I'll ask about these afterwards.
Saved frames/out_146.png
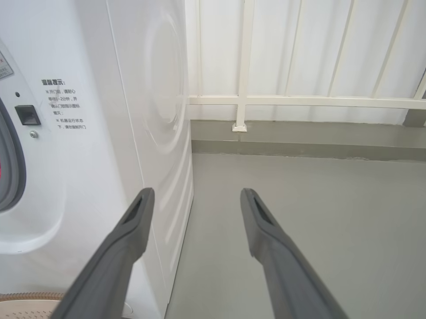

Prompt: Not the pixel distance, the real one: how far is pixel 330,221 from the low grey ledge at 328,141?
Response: 48.9 cm

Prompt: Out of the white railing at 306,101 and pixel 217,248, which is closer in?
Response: pixel 217,248

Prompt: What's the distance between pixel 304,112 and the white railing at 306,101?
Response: 17.9 cm

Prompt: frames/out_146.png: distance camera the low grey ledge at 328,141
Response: 111.1 cm

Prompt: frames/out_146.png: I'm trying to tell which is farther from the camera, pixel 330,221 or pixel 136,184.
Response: pixel 330,221

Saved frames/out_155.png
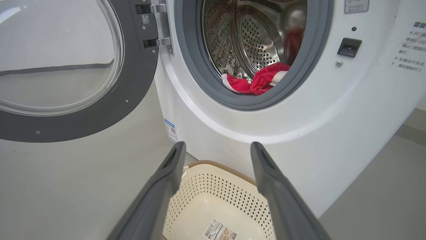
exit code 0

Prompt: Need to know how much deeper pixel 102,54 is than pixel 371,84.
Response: 17.2 cm

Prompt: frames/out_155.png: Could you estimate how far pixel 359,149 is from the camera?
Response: 25.0 cm

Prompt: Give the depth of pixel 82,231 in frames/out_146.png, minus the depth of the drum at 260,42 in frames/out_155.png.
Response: -37.7 cm

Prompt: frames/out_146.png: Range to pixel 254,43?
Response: 116.6 cm

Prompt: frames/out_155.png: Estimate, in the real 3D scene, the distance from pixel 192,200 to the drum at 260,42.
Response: 65.3 cm

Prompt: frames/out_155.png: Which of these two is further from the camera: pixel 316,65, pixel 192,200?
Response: pixel 192,200

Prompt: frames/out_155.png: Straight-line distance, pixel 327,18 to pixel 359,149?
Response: 19.8 cm

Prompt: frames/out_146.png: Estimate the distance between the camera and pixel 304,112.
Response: 133.2 cm

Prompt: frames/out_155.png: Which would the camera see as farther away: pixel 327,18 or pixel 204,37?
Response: pixel 204,37

